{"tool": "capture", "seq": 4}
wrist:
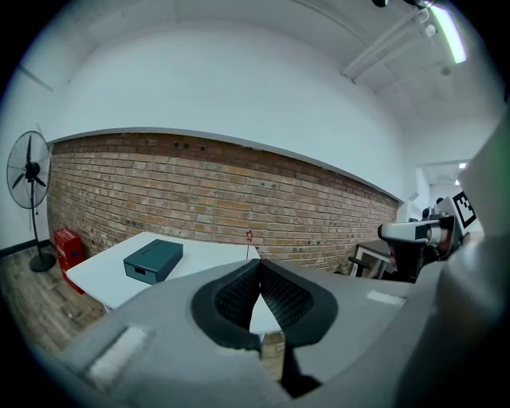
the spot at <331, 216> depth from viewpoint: 98.7 centimeters
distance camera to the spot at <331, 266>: 103.6 centimeters
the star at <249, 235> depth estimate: 82.2 centimeters
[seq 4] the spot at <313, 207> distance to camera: 93.3 centimeters
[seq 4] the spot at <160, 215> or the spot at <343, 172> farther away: the spot at <343, 172>
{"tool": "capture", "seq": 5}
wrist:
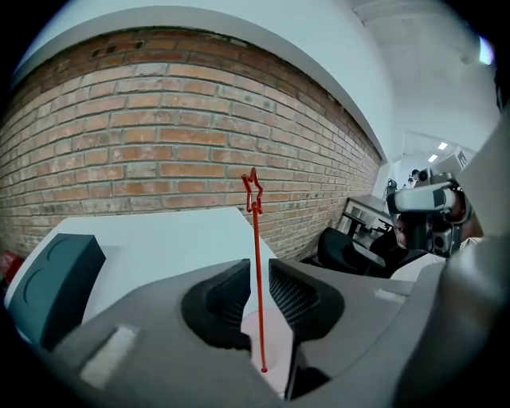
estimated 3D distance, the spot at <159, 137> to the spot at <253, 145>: 34.4 centimeters
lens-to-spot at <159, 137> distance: 29.5 centimeters
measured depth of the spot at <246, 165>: 47.8 centimeters
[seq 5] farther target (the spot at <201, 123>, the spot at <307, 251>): the spot at <307, 251>
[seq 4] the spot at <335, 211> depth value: 99.6 centimeters
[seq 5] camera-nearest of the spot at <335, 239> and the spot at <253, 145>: the spot at <253, 145>
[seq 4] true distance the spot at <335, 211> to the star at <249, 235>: 82.4 centimeters
